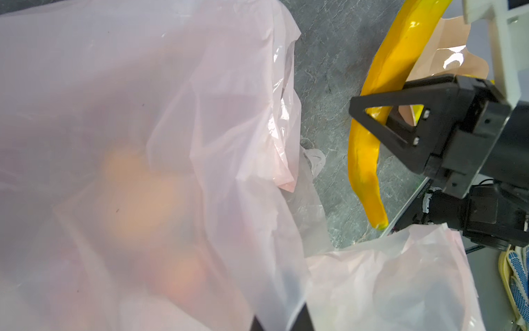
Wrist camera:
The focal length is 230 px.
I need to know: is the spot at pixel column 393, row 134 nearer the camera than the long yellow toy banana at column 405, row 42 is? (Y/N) N
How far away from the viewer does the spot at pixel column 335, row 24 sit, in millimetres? 341
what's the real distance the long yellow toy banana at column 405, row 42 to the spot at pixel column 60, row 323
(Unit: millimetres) 344
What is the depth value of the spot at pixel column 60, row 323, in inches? 8.3
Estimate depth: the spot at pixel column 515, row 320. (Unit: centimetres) 60.6
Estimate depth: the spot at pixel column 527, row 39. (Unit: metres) 0.135
